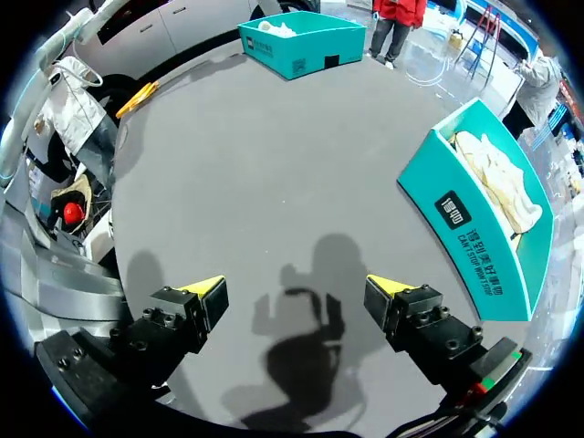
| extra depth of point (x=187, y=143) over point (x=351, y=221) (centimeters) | 10 |
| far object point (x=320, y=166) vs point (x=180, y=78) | point (x=180, y=78) |
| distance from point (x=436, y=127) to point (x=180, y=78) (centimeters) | 90 |
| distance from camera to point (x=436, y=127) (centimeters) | 19 |
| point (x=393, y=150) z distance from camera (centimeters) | 35 |
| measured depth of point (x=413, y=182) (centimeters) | 28 |
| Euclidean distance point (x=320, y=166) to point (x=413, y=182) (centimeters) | 17 |
